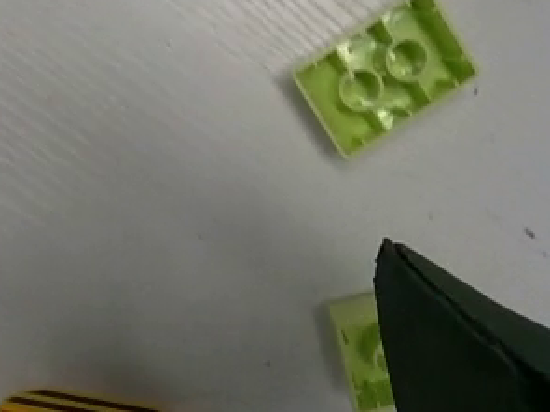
- estimated 3D distance, the point at x=165, y=47 to the point at x=383, y=120: 3 inches.
- estimated 3D distance, the point at x=375, y=230 to the point at x=40, y=366: 5 inches.
- estimated 3D distance, the point at x=260, y=135 to the point at x=407, y=170: 2 inches.
- range to the point at x=375, y=230: 10 inches.
